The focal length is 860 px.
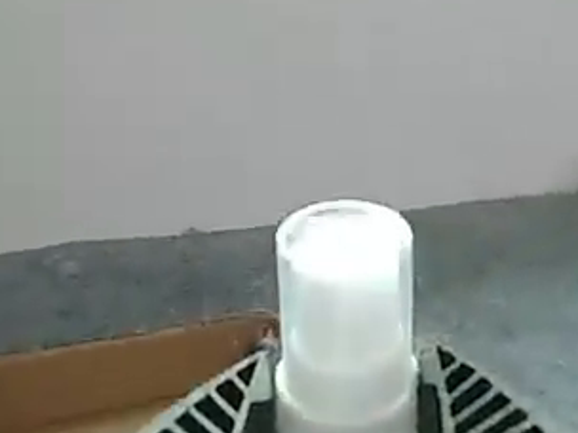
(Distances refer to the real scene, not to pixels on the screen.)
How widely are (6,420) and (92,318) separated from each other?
96mm

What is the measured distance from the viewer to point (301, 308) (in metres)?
0.115

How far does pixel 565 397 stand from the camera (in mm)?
447

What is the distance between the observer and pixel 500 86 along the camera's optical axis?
61.5 centimetres

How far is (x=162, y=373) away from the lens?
39.9cm

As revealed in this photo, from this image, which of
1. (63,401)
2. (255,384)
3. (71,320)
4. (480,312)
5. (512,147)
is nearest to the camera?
(255,384)

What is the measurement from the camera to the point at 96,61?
493mm

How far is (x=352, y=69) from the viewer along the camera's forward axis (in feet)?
1.841

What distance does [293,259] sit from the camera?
0.114m

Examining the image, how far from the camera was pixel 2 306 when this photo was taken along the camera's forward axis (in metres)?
0.472

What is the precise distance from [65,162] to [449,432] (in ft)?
1.428

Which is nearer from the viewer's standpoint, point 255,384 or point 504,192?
point 255,384

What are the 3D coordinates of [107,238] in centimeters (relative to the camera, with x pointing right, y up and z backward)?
(-11.3, -1.4, -54.5)

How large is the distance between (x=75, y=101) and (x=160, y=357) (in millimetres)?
177

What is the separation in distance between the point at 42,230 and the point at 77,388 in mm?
164

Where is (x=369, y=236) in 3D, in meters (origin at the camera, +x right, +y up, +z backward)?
(0.011, -0.003, -0.115)

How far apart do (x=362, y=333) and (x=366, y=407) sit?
0.012m

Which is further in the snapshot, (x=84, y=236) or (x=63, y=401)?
(x=84, y=236)

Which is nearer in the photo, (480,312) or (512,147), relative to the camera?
(480,312)

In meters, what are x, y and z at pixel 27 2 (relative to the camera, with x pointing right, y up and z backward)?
(-0.136, 0.112, -0.464)

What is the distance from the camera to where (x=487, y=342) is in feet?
1.593

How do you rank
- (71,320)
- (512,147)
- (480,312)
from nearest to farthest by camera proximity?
(71,320), (480,312), (512,147)

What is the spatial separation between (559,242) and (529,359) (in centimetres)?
15.4
